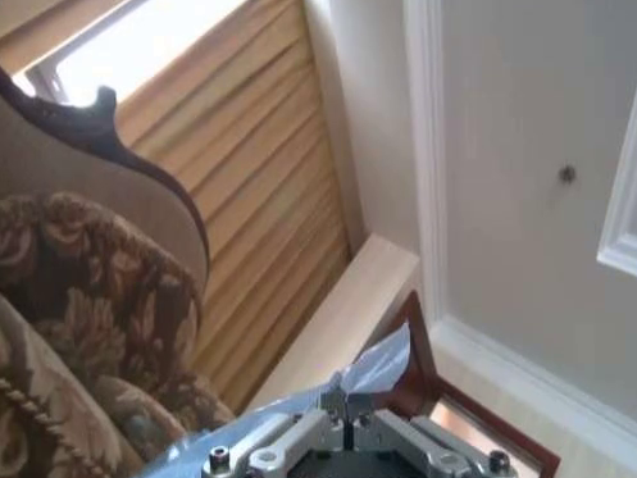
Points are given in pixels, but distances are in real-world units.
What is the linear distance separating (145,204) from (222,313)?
1386 millimetres

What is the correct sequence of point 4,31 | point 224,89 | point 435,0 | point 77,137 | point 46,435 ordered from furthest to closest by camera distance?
point 224,89, point 435,0, point 4,31, point 77,137, point 46,435

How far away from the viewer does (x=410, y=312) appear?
2.731 meters

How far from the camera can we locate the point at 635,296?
224.7 centimetres

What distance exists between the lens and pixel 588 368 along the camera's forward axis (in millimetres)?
2711

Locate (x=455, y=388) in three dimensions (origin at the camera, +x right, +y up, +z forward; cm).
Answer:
(108.3, -88.8, 323.0)

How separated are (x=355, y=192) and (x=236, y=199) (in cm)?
102.3

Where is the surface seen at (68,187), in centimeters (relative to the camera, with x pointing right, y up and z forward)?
(-81.1, 12.4, 136.6)

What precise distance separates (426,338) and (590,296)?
1.042 m

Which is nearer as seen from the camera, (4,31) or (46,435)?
(46,435)

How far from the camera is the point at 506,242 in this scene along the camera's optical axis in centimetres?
270.2

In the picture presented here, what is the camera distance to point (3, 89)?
49.17 inches

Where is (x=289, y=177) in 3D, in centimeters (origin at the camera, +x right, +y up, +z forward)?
(-21.1, 33.0, 303.7)

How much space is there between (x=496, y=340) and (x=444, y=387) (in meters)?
0.497

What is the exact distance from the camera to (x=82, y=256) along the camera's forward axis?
117.1 cm

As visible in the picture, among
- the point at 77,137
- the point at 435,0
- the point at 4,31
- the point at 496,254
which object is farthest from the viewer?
the point at 496,254

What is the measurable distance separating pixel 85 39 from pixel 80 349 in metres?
1.471

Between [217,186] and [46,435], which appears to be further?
[217,186]

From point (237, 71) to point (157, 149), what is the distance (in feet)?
2.003

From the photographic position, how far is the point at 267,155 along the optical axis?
2852 millimetres

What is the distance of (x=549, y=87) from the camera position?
2.058 m

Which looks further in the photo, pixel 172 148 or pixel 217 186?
pixel 217 186

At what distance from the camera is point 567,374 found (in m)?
2.874
